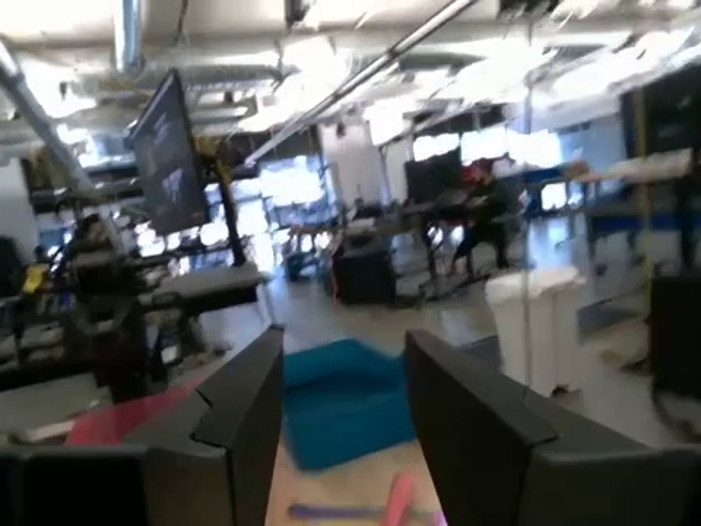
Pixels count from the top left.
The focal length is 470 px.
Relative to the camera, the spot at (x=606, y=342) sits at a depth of 3.00 metres.
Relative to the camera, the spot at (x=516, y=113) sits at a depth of 5.30 metres.
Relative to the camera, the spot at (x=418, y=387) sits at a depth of 0.10 metres.
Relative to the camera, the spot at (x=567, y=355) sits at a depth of 2.44 metres.
